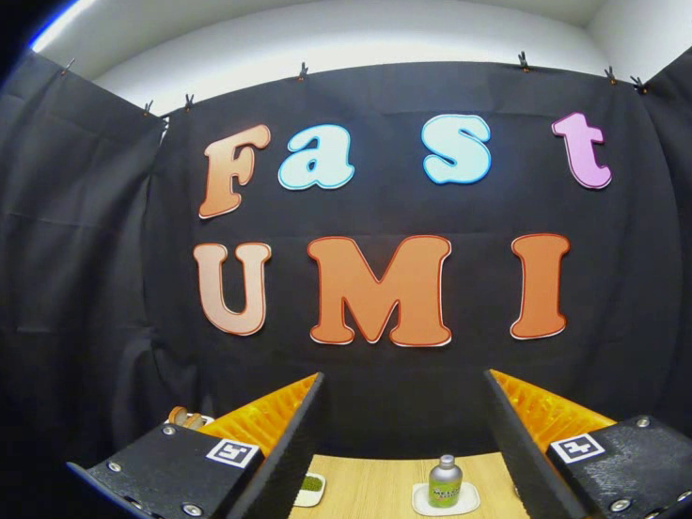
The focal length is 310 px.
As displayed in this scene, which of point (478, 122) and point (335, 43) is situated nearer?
point (478, 122)

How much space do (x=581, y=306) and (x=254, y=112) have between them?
49.43 inches

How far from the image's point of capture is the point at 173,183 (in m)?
0.985

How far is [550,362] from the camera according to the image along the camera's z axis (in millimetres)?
645

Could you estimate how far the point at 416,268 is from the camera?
750mm

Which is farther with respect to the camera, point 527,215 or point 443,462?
point 527,215

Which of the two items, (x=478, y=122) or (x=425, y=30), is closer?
(x=478, y=122)

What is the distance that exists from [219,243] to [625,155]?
1.351 meters

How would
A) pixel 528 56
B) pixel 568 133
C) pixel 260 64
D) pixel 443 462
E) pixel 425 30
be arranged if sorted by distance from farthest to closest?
pixel 260 64
pixel 425 30
pixel 528 56
pixel 568 133
pixel 443 462

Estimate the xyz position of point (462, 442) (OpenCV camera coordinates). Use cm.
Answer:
(29.0, 59.5, 67.2)

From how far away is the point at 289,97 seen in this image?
922 millimetres

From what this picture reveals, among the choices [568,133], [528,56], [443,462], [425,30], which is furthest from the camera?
[425,30]

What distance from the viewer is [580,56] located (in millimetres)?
734

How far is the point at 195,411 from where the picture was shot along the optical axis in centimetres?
92.1

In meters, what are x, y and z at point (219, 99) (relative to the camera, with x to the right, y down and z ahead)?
(-0.548, -0.716, 1.009)

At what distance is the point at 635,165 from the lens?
616 mm

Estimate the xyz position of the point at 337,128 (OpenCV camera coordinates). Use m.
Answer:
(-0.042, -0.452, 0.858)

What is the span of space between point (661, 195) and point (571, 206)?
40.9cm

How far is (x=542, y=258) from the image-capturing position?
0.679 metres

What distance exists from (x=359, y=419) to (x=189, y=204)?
93.6cm

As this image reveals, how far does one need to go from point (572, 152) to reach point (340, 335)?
0.912m

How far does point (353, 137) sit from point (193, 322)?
0.840 m

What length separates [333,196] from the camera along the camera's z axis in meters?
0.829
